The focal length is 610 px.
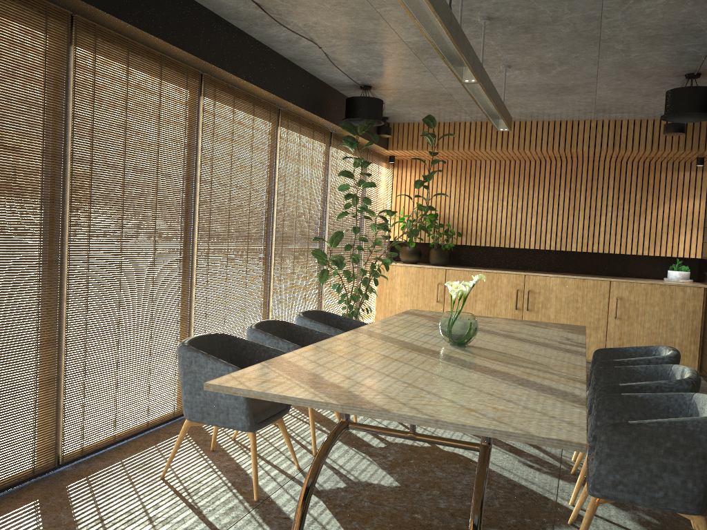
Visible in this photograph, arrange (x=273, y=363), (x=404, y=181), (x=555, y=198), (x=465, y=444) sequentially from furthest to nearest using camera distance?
1. (x=404, y=181)
2. (x=555, y=198)
3. (x=273, y=363)
4. (x=465, y=444)

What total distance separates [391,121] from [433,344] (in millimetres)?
5660

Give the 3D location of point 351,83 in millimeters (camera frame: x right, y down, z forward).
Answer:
(-29, -2145, 7248)

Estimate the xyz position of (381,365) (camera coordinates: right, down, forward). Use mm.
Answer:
(171, 614, 3745)

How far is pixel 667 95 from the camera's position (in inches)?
242

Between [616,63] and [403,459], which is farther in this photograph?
[616,63]

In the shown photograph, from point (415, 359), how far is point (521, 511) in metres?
1.18

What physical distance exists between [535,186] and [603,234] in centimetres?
130

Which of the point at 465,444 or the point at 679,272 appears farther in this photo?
the point at 679,272

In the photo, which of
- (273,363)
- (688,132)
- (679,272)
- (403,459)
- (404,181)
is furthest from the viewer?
(404,181)

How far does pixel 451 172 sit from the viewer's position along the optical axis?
10.4 metres

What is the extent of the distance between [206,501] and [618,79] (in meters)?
5.69

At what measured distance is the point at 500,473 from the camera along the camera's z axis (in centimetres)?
457

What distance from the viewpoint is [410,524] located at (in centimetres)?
368

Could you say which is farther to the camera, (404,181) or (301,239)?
(404,181)

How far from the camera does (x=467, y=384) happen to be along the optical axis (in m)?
3.36

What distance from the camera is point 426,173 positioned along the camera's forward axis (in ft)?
34.7

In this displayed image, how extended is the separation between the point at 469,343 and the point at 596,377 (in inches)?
37.7

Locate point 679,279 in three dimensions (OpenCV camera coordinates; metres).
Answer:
(4.76, 0.22, 8.96)

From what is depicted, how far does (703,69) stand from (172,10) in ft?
16.2

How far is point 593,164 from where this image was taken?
9815mm

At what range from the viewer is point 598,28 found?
4.97 m

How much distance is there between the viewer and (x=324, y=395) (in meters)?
2.98
